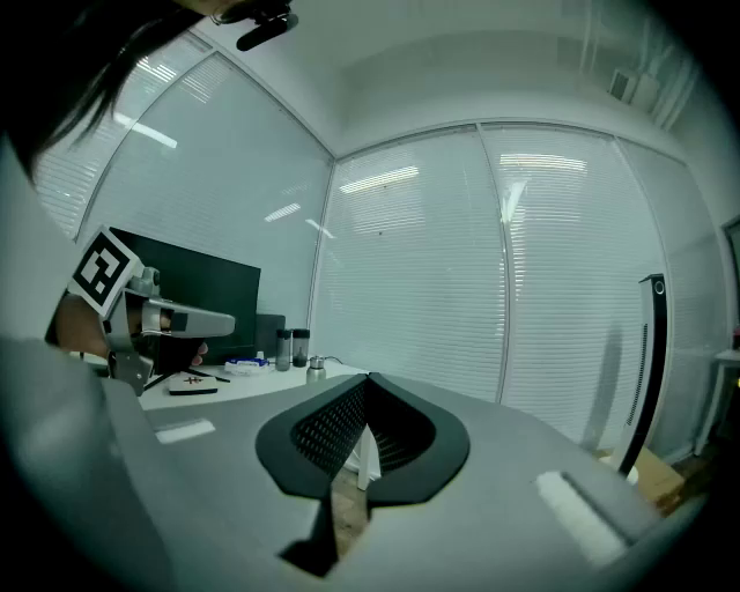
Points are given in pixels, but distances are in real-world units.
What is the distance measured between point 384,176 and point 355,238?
0.49 meters

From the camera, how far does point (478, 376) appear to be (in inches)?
27.20

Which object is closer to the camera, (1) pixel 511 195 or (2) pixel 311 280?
(1) pixel 511 195

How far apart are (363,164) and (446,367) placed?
1.47 meters

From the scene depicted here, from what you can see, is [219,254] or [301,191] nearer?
[219,254]

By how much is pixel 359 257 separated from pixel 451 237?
0.55 m

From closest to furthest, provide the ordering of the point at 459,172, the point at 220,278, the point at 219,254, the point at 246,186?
1. the point at 220,278
2. the point at 219,254
3. the point at 246,186
4. the point at 459,172

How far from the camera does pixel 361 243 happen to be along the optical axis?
3.559 ft

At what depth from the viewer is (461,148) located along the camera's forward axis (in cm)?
85.8

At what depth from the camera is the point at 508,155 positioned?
723 mm

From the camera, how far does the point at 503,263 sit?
0.71 m

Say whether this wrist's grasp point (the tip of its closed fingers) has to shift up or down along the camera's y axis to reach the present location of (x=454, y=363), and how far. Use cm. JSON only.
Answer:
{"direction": "down", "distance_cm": 31.0}

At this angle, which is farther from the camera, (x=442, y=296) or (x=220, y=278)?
(x=442, y=296)

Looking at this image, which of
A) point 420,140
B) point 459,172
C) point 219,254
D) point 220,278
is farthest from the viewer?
point 420,140

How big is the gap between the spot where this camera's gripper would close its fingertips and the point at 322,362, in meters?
0.56

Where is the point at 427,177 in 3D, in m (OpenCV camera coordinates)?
(0.352, -0.682, 0.941)

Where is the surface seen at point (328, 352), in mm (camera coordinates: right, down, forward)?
(-268, 417, 1080)

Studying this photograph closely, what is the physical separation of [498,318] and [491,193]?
2.149ft

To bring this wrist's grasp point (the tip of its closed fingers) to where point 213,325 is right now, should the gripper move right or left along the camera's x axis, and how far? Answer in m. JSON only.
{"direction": "left", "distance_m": 0.149}

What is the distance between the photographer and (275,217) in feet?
3.05

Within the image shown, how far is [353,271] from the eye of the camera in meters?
1.08

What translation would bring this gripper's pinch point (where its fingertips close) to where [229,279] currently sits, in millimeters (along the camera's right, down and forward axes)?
(-556, -88, 481)

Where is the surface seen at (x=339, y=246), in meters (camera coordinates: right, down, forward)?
(-0.210, -0.283, 1.164)

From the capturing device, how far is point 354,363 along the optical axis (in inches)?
38.67

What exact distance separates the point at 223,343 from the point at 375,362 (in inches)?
29.09

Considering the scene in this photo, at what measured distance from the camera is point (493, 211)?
749 millimetres

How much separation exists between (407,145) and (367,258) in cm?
90.4
